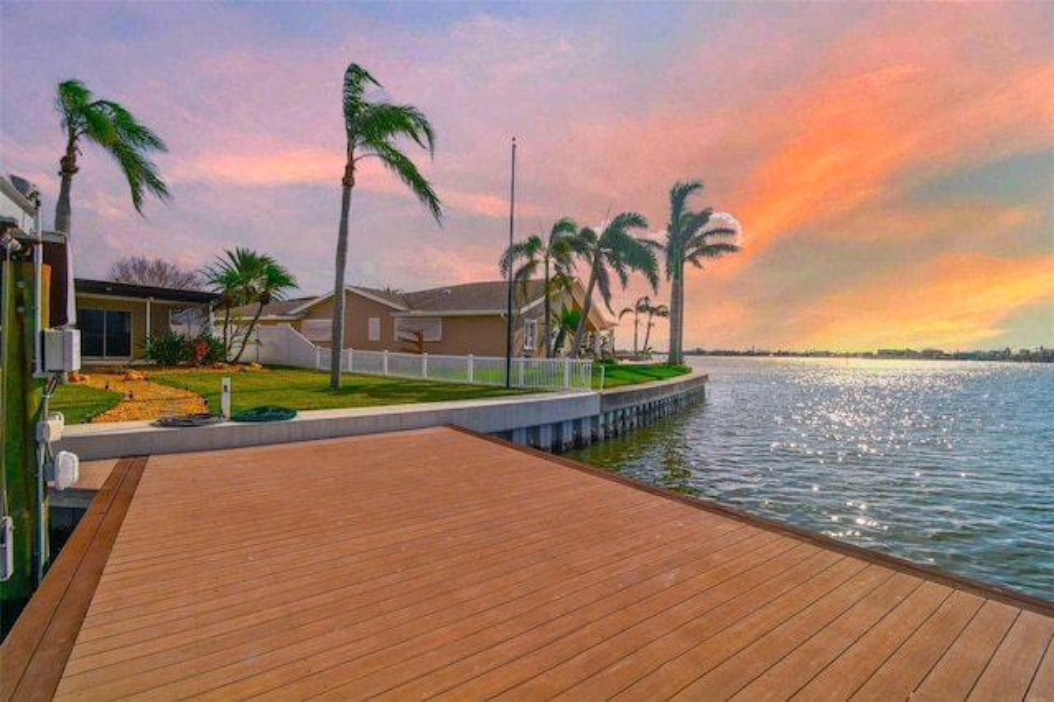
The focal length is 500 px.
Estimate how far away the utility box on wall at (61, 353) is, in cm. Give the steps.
Opposite edges: (61, 327), (61, 373)
Actual size: about 35.8 cm
Apparent size = 373 - 327 = 46 px
Depth = focal length * actual size / apparent size = 500 * 35.8 / 46 = 389.1 cm
